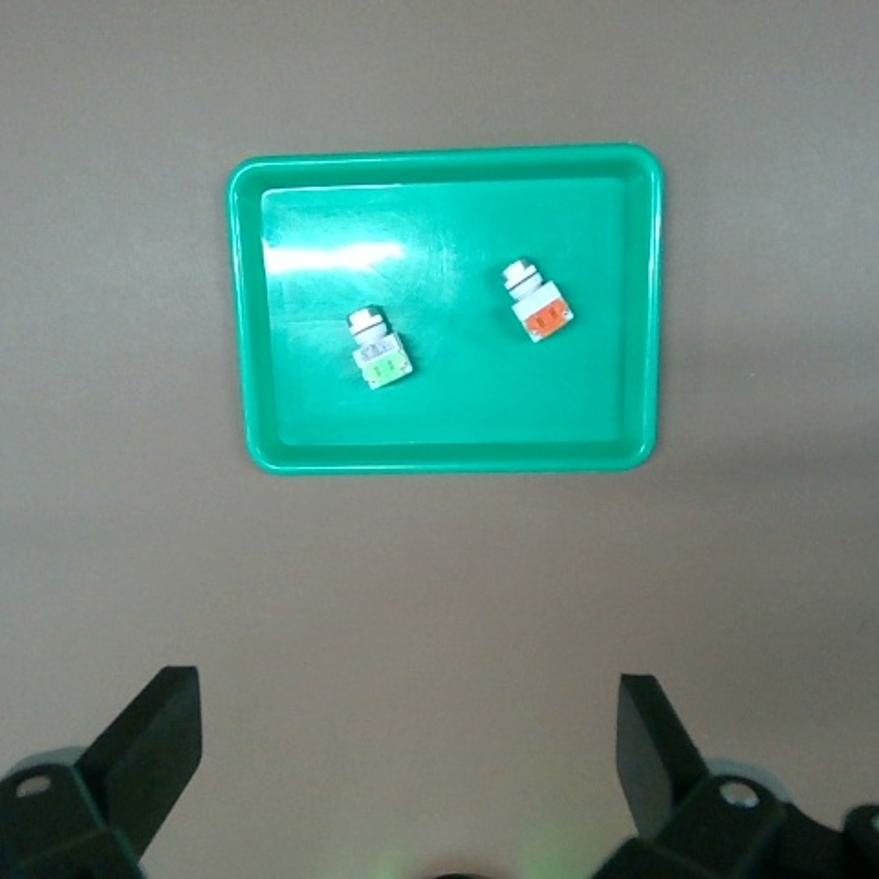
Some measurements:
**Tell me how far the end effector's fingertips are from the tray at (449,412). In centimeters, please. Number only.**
44.9

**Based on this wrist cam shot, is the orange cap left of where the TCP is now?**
no

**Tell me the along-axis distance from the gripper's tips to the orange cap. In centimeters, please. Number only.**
40.1

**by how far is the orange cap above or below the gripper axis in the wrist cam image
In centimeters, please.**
13.8 up

